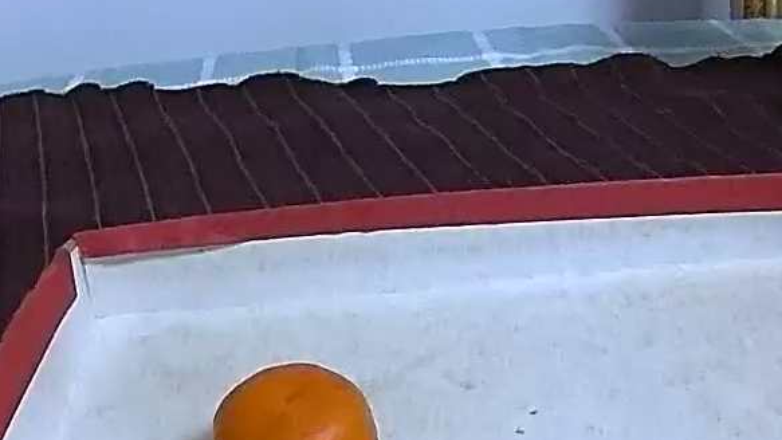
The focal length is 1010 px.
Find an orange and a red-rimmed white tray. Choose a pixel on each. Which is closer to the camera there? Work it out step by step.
Orange: pixel (293, 424), depth ≈ 25.2 cm
Red-rimmed white tray: pixel (628, 388), depth ≈ 30.2 cm
Compare the depths: 25.2 < 30.2
Closer to the camera: orange
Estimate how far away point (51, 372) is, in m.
0.31
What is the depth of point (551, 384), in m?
0.31
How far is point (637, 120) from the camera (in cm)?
49.3
